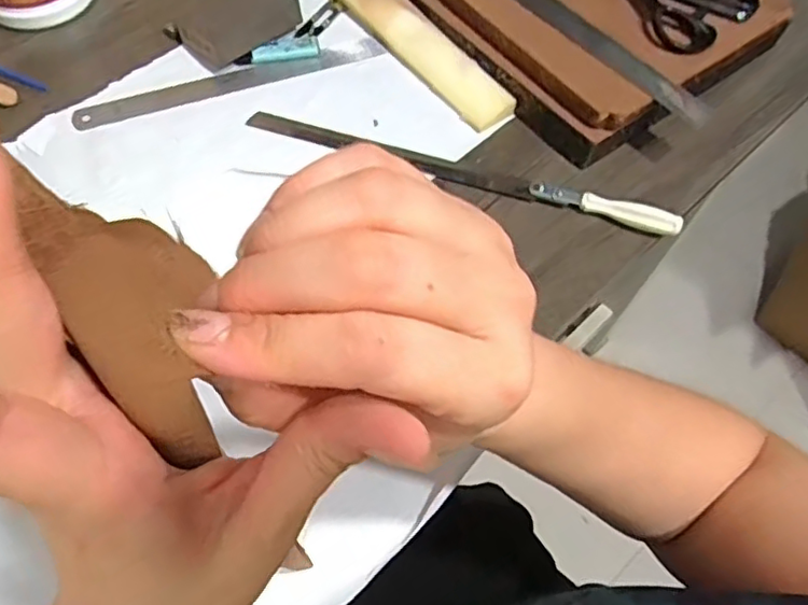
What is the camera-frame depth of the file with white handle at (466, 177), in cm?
54.6
